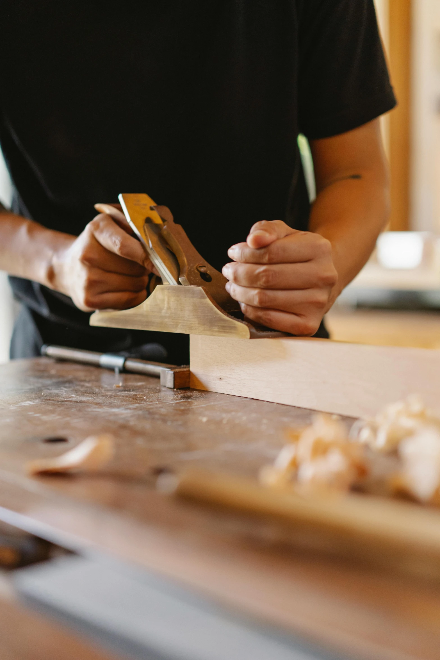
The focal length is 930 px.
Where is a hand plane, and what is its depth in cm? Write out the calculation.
Position in the image: (179, 284)
Endpoints: (119, 196), (244, 338)
Apparent size = √((244 - 119)² + (338 - 196)²) = 189 px
Real size ≈ 18.1 cm
Depth = focal length × real size / apparent size = 930 × 18.1 / 189 = 89.1 cm
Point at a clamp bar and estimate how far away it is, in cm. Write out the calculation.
Position in the image: (124, 364)
Endpoints: (42, 348), (189, 377)
Apparent size = √((189 - 42)² + (377 - 348)²) = 150 px
Real size ≈ 14.9 cm
Depth = focal length × real size / apparent size = 930 × 14.9 / 150 = 92.4 cm
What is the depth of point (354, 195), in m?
1.001
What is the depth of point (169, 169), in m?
1.014
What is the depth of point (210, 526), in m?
0.563
